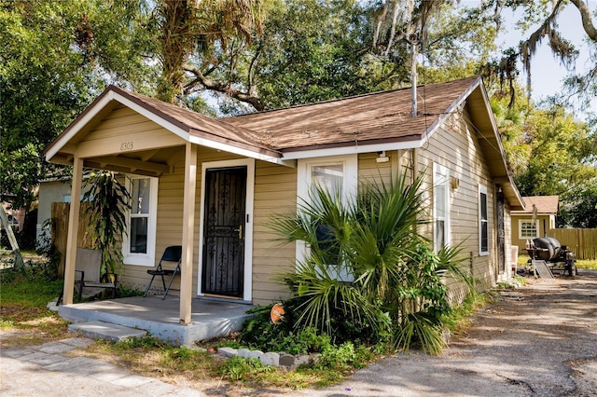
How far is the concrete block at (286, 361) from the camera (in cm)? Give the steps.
Edges: (278, 361), (295, 361)
True size ≈ 18.0 cm
Size in pixels = 295 - 278 = 17 px
Focal length ≈ 440 px
Distance = focal length * true size / size in pixels = 440 * 18.0 / 17 = 465.9 cm
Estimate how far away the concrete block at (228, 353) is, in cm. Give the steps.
Edges: (217, 349), (237, 354)
True size ≈ 23.2 cm
Size in pixels = sqrt((237 - 217)^2 + (354 - 349)^2) = 21 px
Distance = focal length * true size / size in pixels = 440 * 23.2 / 21 = 486.1 cm
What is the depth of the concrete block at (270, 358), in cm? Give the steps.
Edges: (260, 359), (279, 359)
True size ≈ 20.1 cm
Size in pixels = 279 - 260 = 19 px
Distance = focal length * true size / size in pixels = 440 * 20.1 / 19 = 465.5 cm
